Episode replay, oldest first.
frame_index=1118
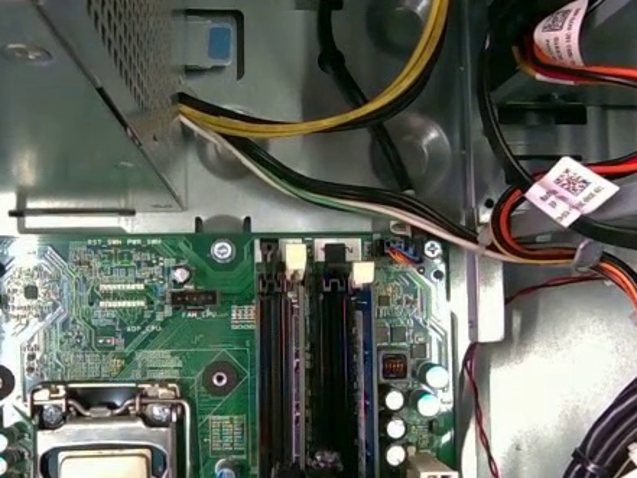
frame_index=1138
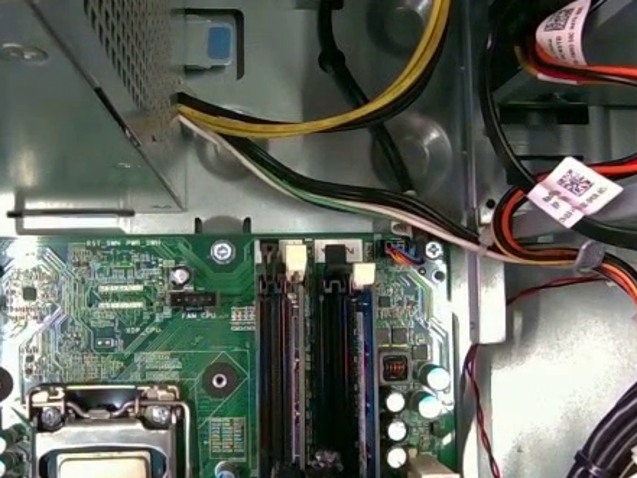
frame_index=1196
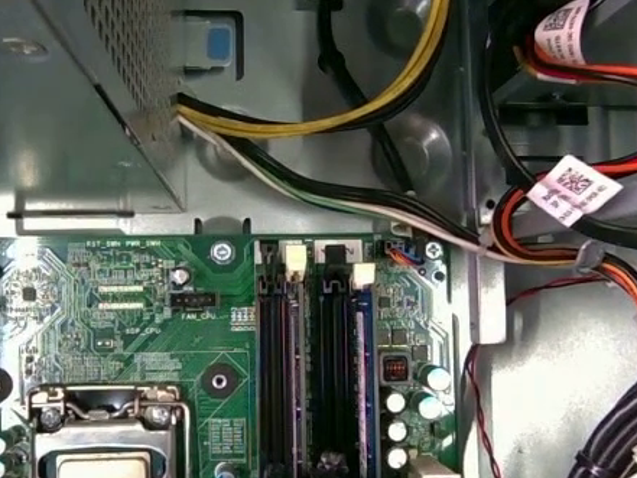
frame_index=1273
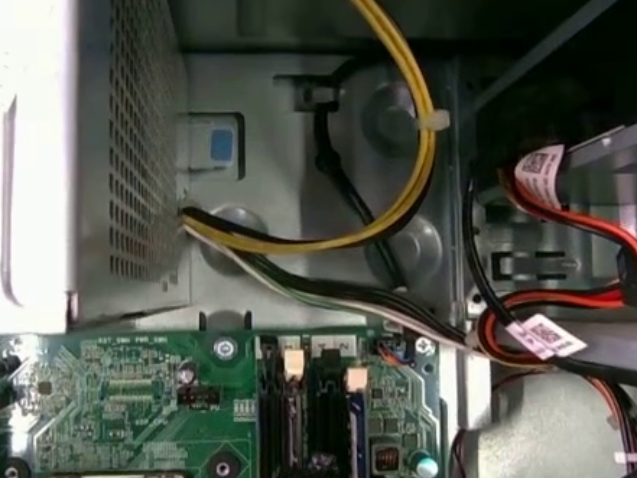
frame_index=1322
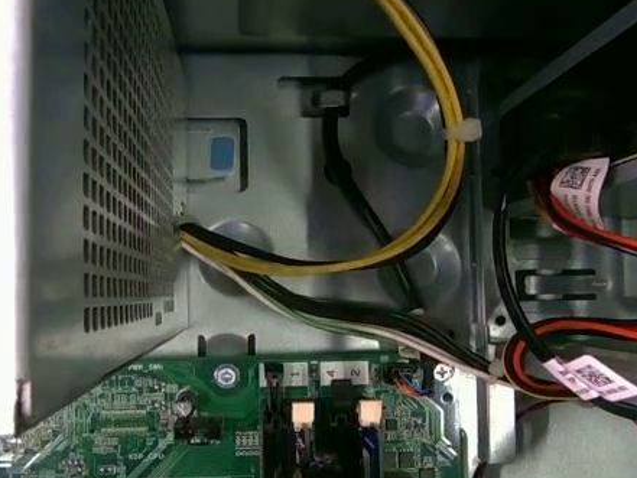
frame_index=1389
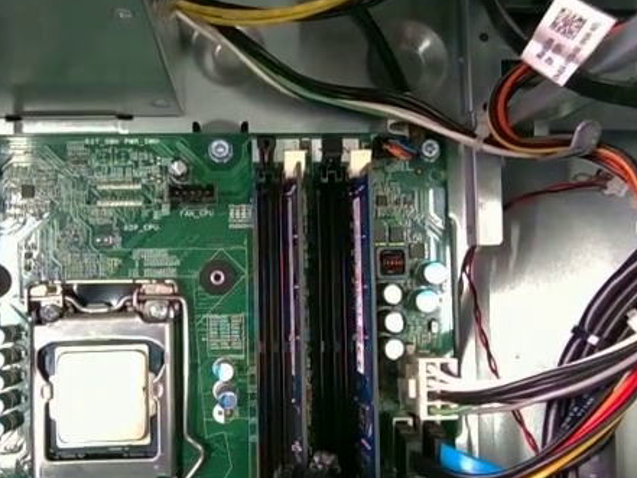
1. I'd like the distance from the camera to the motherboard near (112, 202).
18.9cm
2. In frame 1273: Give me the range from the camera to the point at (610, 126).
15.0cm
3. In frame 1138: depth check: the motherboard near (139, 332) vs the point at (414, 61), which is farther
the motherboard near (139, 332)
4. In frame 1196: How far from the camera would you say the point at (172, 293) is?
18.9cm
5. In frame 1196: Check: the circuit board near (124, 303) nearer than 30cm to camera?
yep
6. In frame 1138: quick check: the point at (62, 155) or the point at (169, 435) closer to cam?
the point at (62, 155)
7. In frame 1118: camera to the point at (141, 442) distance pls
18.0cm
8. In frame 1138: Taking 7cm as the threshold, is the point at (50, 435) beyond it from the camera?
yep
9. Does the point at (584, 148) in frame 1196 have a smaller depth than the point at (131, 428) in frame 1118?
nope
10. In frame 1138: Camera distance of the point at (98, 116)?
9.1cm
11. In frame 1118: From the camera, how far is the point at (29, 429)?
17.8cm
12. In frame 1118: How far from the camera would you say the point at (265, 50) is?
21.4cm
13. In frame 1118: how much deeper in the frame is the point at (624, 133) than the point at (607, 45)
5.8cm
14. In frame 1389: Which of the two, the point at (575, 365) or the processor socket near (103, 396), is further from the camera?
the processor socket near (103, 396)
